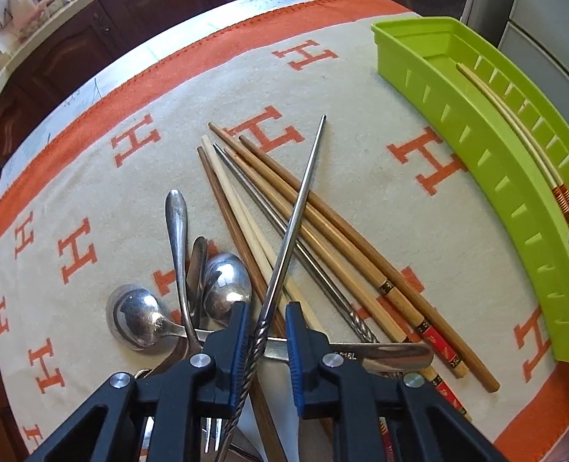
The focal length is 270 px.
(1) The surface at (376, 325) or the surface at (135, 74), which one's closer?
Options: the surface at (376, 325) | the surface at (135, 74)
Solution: the surface at (376, 325)
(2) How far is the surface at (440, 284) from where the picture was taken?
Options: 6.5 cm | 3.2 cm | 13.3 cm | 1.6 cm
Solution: 13.3 cm
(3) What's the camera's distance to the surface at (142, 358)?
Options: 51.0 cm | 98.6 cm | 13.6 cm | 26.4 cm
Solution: 13.6 cm
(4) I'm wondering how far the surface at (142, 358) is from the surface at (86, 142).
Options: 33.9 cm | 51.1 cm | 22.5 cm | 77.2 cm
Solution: 22.5 cm
